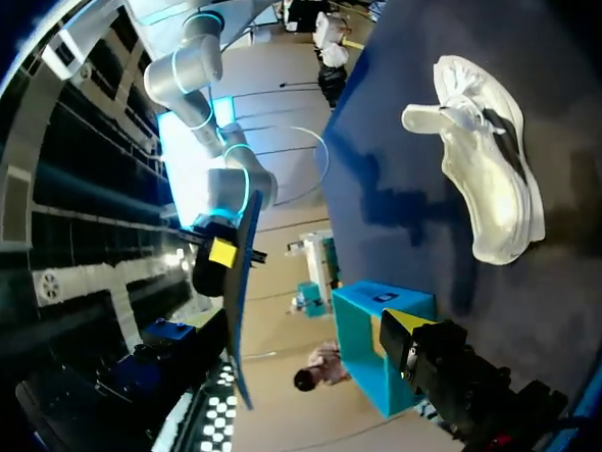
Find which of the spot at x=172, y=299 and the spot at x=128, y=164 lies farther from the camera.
spot at x=172, y=299
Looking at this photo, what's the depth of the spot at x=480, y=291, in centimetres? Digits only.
26
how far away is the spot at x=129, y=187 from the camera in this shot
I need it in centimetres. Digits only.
383
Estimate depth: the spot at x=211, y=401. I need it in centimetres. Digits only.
411
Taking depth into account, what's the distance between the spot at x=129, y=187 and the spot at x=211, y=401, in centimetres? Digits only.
598
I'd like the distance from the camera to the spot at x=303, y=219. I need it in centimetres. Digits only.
235
